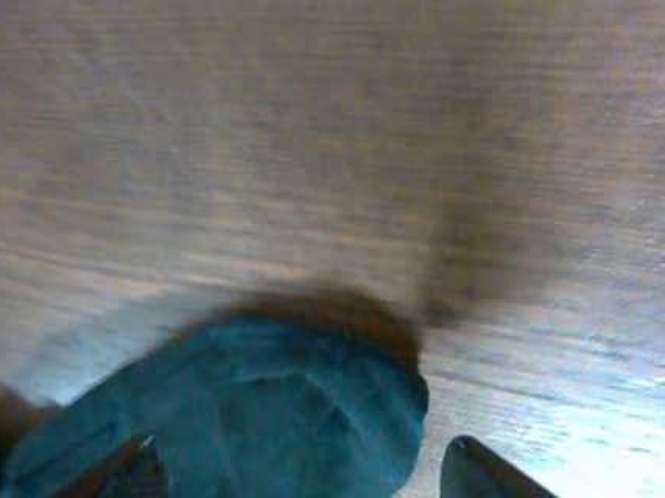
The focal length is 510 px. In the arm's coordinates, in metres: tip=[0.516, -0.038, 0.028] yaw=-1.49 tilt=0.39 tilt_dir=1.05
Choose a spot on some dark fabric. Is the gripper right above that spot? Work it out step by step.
Dark fabric: pixel (279, 406)
Spot straight below the gripper: (339, 399)
Error right in the picture ~ -0.018 m
Error up in the picture ~ -0.007 m
Picture right, in the arm's axes = (cos(yaw), sin(yaw)) = (cos(-1.49), sin(-1.49)) = (0.081, -0.997)
Picture up, in the arm's axes = (-sin(yaw), cos(yaw)) = (0.997, 0.081)
Move = error right * picture right + error up * picture up = -0.018 * (0.081, -0.997) + (-0.007) * (0.997, 0.081) = (-0.008, 0.017) m
New position = tip + move = (0.516, -0.038) + (-0.008, 0.017) = (0.508, -0.021) m
Distance to move = sqrt((-0.008)**2 + 0.017**2) = 0.019 m
Lined up (within 0.02 m)? 0.019 < 0.02, so yes
